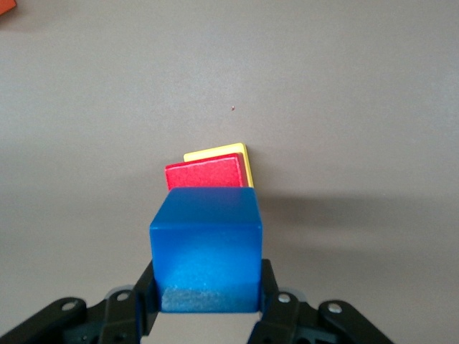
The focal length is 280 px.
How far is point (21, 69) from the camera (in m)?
0.282
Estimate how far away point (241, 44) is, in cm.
25.8
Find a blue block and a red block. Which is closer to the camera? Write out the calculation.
Blue block: pixel (206, 229), depth ≈ 12.4 cm
Red block: pixel (224, 170), depth ≈ 17.8 cm
Compare the depths: 12.4 < 17.8
Answer: blue block
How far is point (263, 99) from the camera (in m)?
0.261
